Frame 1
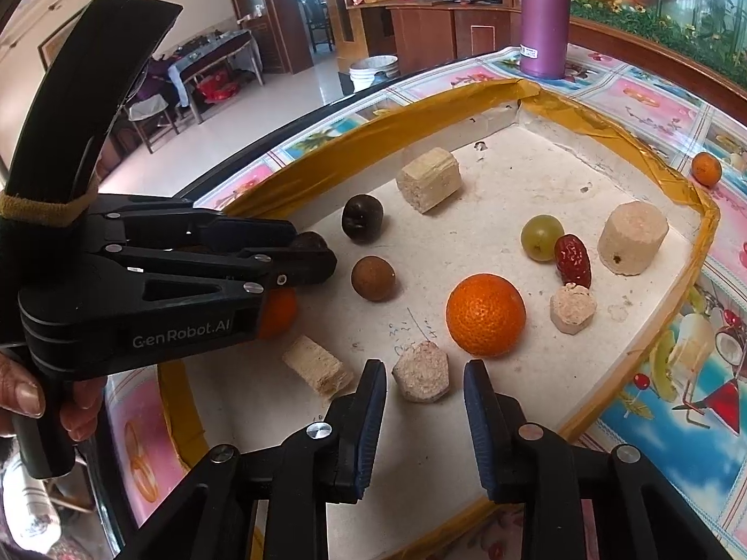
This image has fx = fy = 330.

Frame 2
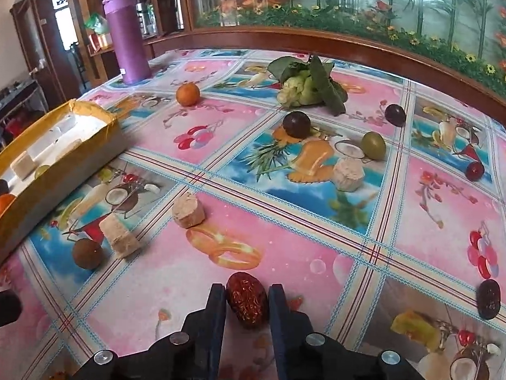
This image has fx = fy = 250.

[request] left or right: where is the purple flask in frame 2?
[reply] left
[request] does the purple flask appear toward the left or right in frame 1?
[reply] right
